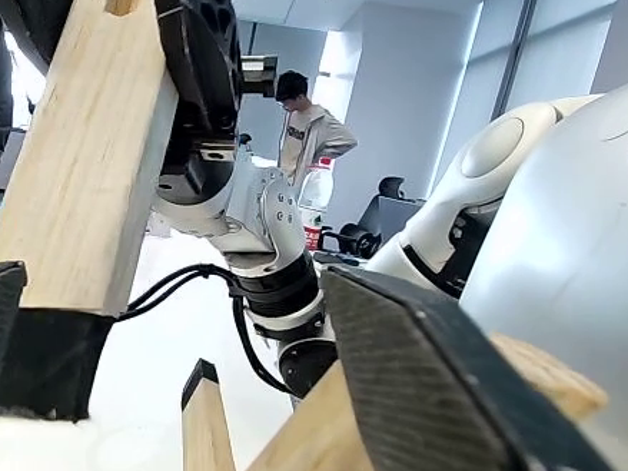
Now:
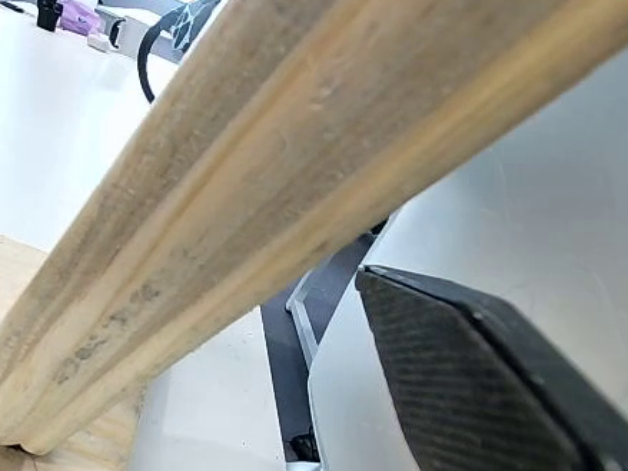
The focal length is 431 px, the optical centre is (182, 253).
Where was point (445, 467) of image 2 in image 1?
on the gripper
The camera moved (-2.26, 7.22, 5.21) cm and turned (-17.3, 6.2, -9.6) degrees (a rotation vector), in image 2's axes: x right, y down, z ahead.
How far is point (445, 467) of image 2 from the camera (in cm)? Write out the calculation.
Match in image 1: it moves with the camera, so can't triangulate
Estimated depth ~ 6.9 cm
